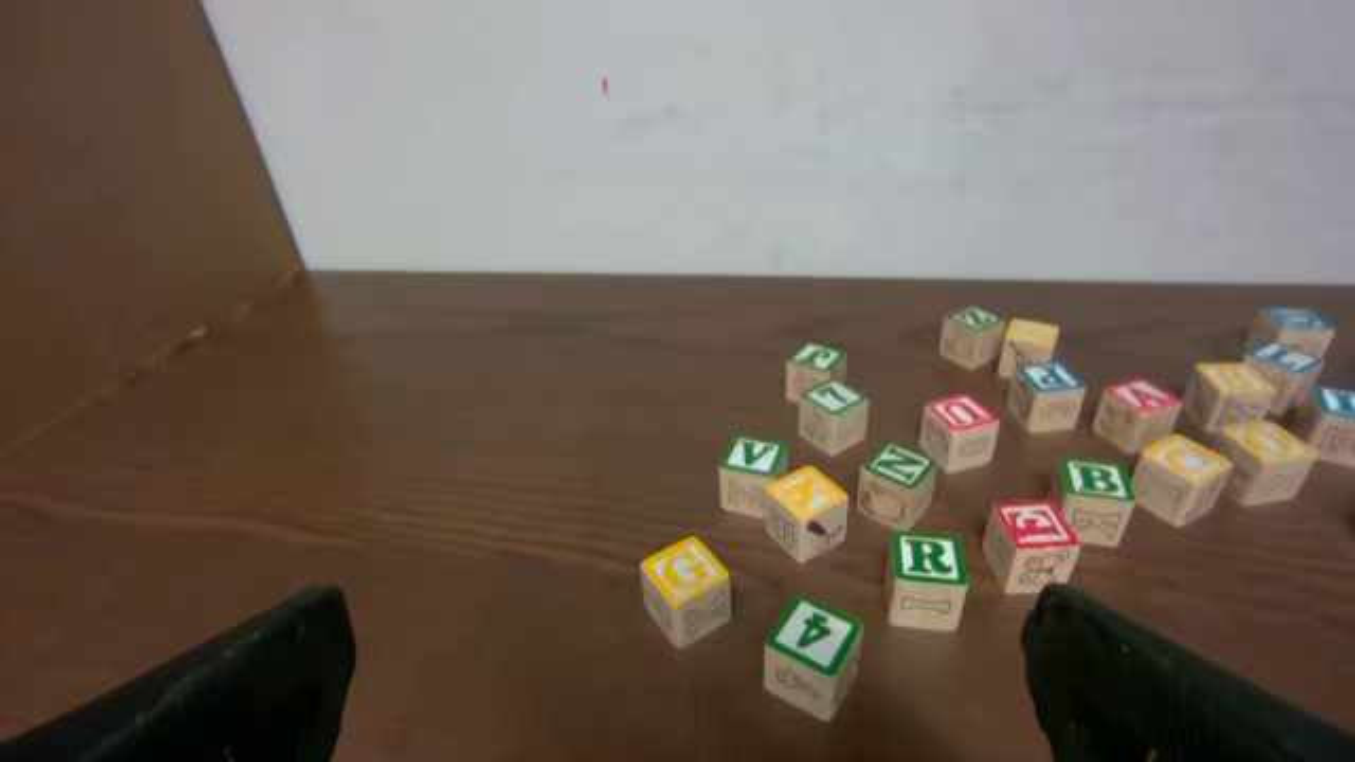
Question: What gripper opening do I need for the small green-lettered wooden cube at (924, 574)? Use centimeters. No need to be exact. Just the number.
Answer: 3

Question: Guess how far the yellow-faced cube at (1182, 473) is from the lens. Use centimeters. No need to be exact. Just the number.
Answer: 33

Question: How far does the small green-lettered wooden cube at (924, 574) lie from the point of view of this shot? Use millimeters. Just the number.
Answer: 293

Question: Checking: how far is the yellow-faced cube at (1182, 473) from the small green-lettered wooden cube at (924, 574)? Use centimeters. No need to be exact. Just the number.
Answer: 15

